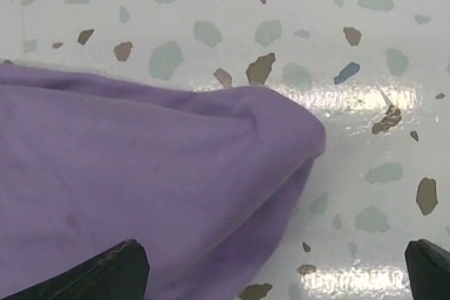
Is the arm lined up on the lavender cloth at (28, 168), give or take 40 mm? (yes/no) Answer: no
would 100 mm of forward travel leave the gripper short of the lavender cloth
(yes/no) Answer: no
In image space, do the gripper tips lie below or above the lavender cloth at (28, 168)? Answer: below
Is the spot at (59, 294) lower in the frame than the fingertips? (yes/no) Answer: yes
